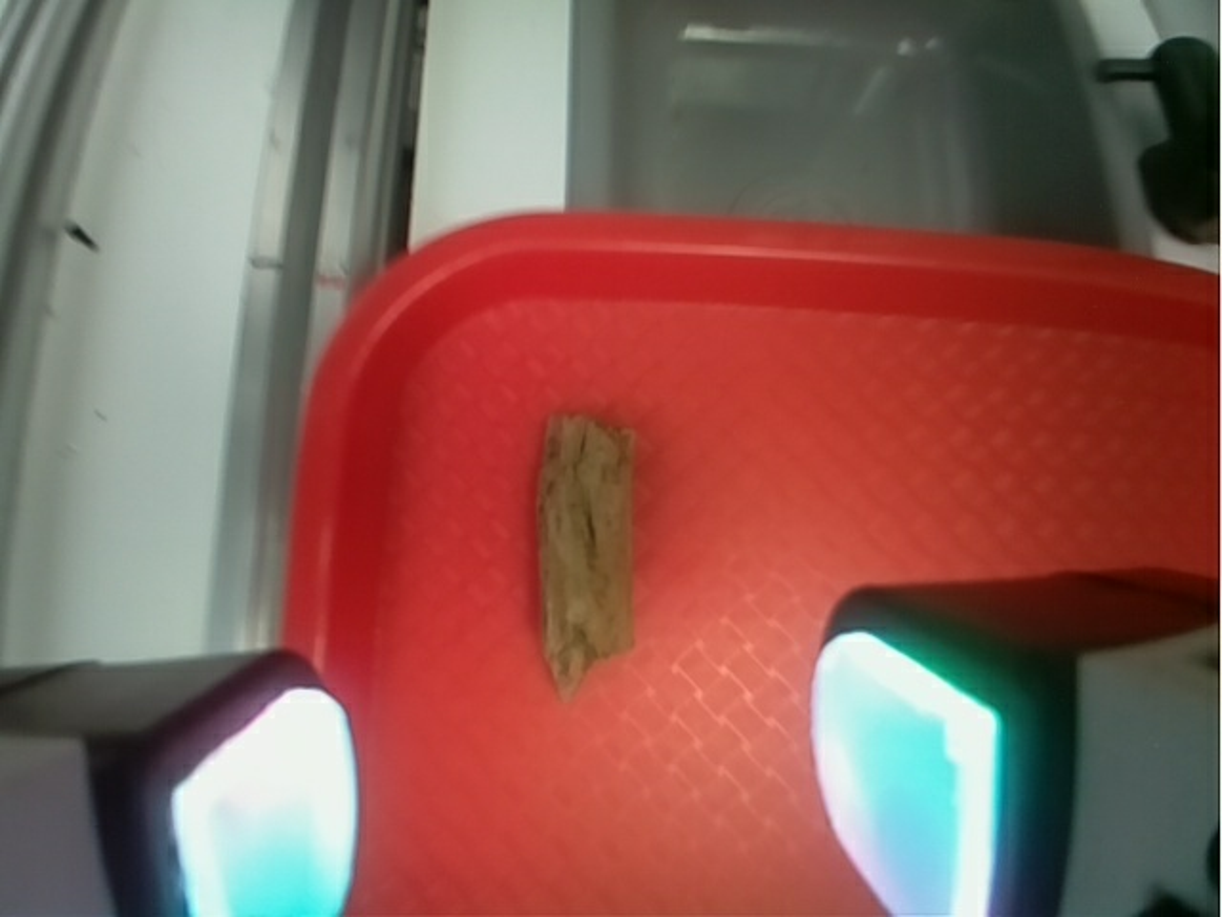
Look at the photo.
<question>Which direction, right or left, would a robot push the tray @ (917,440) to get it to the wood chip @ (583,554)? Format: JSON</question>
<answer>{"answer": "left"}</answer>
<question>Is the wood chip @ (583,554) less wide than 5 cm? Format: JSON</question>
<answer>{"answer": true}</answer>
